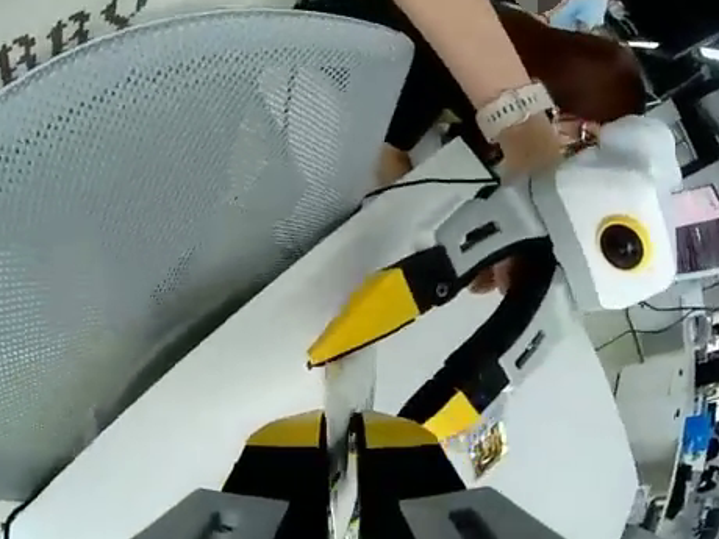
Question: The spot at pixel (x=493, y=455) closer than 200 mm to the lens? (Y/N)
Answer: N.

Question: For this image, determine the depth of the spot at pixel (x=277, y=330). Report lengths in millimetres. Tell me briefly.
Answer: 249 mm from the camera.

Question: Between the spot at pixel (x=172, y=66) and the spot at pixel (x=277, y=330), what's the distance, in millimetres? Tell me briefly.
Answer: Somewhere around 197 mm.

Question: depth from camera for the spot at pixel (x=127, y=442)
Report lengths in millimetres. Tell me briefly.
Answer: Roughly 165 mm.

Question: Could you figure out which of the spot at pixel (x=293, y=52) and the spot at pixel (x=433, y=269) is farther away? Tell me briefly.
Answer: That would be the spot at pixel (x=293, y=52).

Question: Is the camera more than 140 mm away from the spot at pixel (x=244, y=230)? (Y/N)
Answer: Y.

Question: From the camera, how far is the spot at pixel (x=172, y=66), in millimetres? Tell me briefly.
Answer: It's about 112 mm away.

